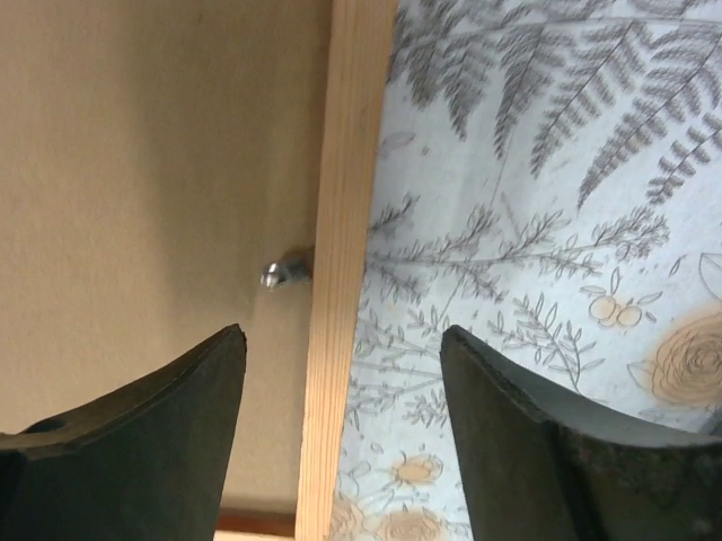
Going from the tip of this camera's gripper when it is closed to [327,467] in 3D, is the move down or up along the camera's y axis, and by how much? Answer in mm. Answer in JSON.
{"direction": "down", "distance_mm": 57}

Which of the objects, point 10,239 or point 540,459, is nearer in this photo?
point 540,459

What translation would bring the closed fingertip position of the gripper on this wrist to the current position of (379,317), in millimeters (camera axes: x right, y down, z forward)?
(12, -4, 22)

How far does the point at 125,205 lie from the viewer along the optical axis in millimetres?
145

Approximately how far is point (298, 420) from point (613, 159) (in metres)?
0.140

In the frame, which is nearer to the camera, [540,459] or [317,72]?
[540,459]

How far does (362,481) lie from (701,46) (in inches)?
7.54

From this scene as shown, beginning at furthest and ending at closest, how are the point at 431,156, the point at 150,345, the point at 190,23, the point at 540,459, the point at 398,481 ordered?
the point at 398,481, the point at 150,345, the point at 431,156, the point at 190,23, the point at 540,459

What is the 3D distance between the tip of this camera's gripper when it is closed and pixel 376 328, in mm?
27

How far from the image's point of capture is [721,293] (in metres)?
0.167

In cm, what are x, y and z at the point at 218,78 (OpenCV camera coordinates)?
(-3.8, -5.2, 13.0)

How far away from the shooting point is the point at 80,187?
0.142 meters

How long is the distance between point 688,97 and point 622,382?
0.101 metres

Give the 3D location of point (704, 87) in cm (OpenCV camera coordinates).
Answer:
(9.5, -5.1, 13.8)

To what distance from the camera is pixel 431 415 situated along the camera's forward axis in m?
0.192

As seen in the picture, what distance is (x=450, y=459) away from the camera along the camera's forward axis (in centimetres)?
20.2

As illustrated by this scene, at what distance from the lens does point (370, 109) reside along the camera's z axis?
13.2cm

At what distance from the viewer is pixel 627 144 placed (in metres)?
0.145

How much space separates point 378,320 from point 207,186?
7.3cm

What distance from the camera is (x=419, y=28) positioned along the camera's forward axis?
0.427 ft

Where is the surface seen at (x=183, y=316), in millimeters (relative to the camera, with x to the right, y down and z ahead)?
(-61, 16, 164)

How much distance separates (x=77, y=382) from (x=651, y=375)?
8.39 inches

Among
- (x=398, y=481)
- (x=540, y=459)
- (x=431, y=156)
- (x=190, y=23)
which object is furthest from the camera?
(x=398, y=481)

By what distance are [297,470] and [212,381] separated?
103mm

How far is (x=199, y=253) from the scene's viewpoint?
153 millimetres

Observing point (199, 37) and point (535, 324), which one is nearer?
point (199, 37)

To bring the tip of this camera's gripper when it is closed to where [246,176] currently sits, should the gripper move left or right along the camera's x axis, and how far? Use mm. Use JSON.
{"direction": "left", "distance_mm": 28}
